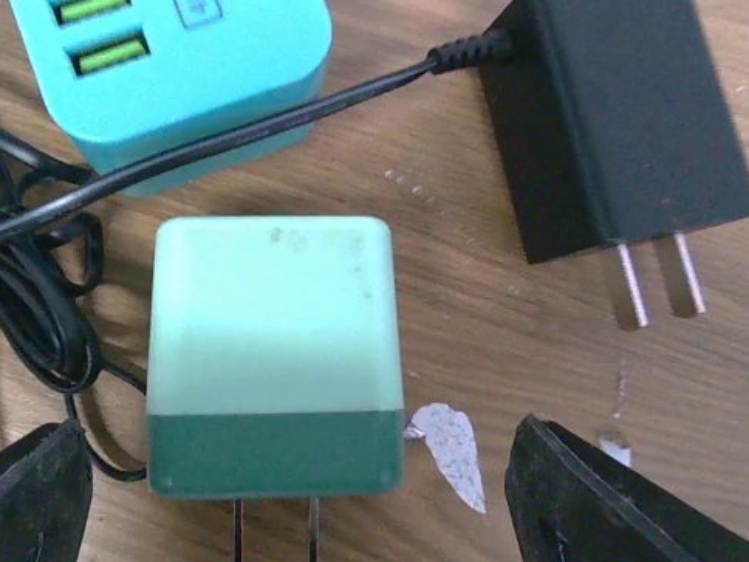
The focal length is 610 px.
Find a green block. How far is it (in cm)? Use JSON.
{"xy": [276, 367], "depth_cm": 9.4}
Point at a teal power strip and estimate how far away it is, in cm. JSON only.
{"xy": [174, 16], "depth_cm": 9.8}
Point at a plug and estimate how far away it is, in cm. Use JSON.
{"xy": [616, 138], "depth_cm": 10.3}
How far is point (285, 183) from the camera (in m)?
0.127
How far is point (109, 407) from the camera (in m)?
0.117
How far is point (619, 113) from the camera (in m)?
0.104
